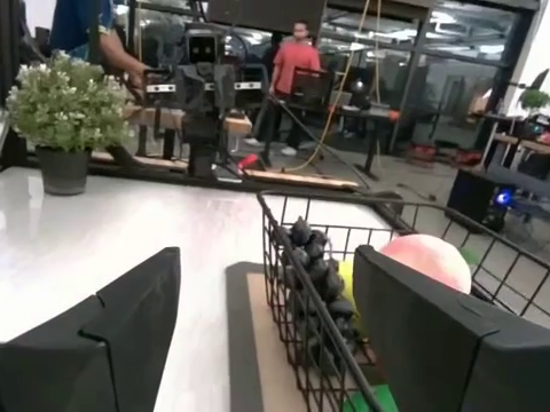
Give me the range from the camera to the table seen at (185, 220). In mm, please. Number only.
564
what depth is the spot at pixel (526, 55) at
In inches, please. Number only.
168.1
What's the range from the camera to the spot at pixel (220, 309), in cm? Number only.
37.7
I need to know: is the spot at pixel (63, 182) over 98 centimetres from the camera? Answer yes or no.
No
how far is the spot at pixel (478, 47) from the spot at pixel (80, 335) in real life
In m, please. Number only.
5.252
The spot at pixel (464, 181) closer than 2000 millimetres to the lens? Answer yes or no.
No
